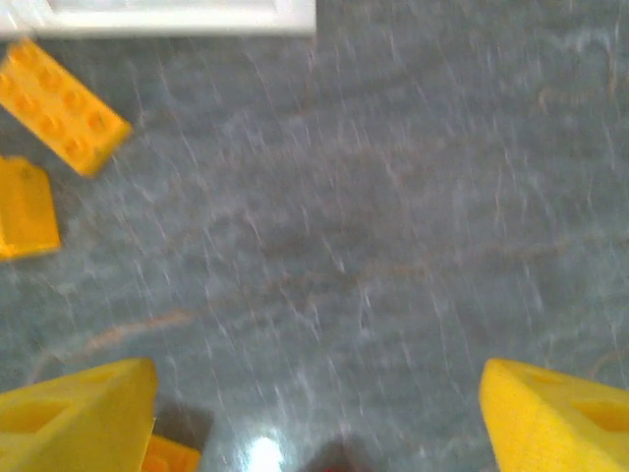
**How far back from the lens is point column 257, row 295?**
It's about 0.178 metres away.

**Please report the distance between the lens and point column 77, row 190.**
It's about 0.185 metres away.

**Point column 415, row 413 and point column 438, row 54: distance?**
0.164 metres

